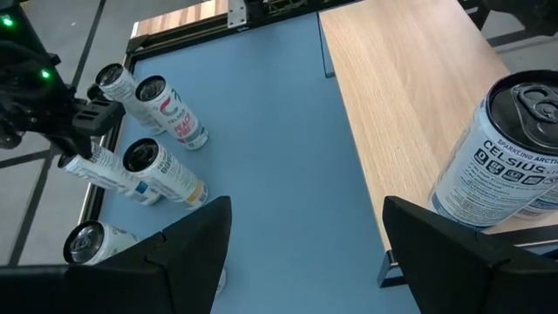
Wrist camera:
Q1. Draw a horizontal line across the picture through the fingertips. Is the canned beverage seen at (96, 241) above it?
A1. no

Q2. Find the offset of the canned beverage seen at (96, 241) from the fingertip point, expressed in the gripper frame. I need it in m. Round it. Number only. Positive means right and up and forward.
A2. (-0.25, -0.17, 0.21)

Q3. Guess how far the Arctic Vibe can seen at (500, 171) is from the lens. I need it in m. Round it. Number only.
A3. 0.17

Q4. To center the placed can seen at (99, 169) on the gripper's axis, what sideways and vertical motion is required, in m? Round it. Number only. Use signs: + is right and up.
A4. (-0.28, -0.10)

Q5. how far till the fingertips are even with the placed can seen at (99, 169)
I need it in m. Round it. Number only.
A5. 0.28

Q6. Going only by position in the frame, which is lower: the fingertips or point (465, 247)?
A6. point (465, 247)

